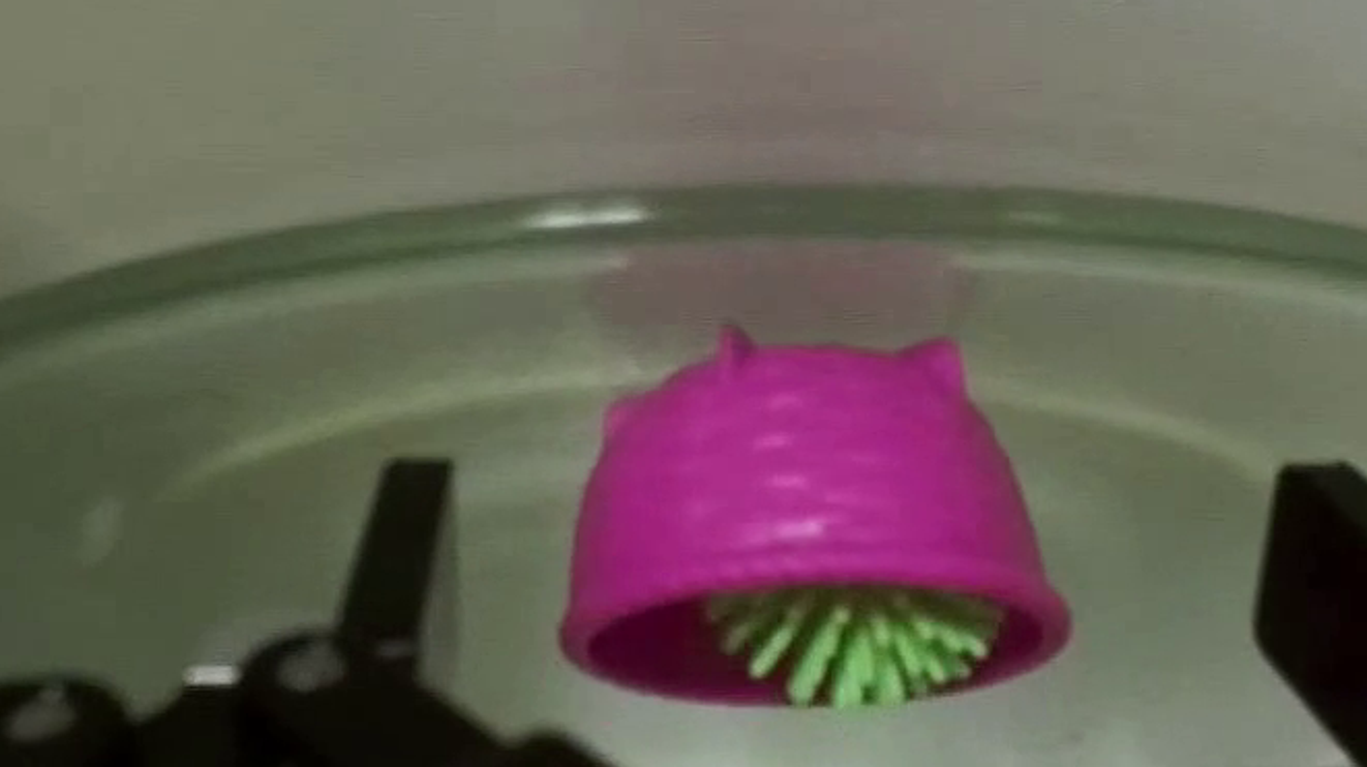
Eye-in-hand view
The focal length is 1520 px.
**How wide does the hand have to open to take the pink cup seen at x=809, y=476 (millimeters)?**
54 millimeters

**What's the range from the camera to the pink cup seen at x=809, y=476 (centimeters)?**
17.2 centimeters

